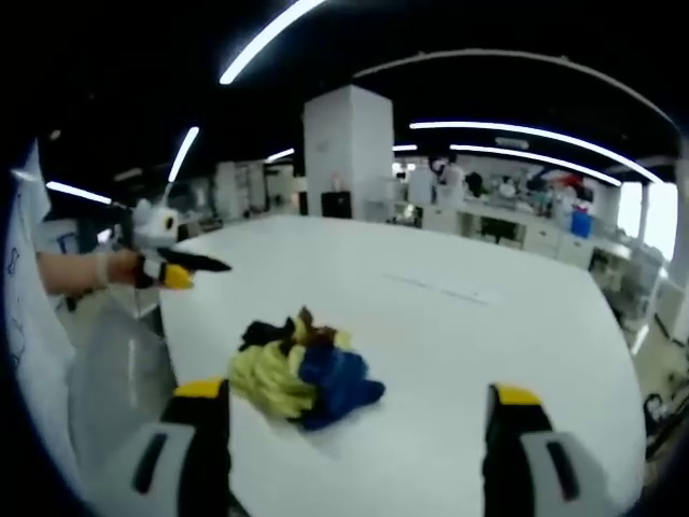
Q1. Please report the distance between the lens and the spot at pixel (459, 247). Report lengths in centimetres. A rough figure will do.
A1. 88 centimetres

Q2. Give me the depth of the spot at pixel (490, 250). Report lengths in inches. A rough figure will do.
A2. 33 inches

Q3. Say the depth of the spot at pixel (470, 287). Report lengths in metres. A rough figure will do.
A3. 0.54 metres

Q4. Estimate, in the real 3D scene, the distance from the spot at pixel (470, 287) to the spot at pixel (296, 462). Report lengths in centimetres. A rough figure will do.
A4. 55 centimetres

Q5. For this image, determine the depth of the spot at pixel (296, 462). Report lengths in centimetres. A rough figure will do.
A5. 18 centimetres

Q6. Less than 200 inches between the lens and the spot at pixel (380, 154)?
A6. Yes

